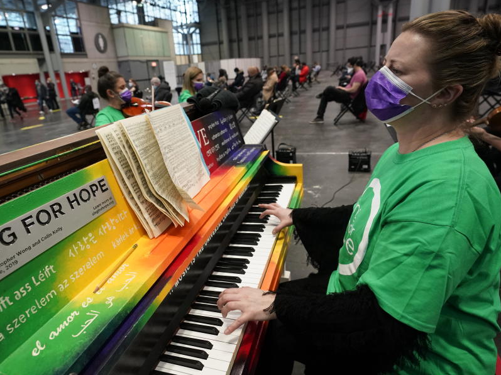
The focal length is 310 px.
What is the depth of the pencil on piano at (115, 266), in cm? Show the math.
Opposite edges: (137, 244), (93, 293)
Actual size: about 23.4 cm
Size in pixels = sqrt((137 - 93)^2 + (293 - 244)^2) = 66 px
Depth = focal length * actual size / size in pixels = 310 * 23.4 / 66 = 109.9 cm
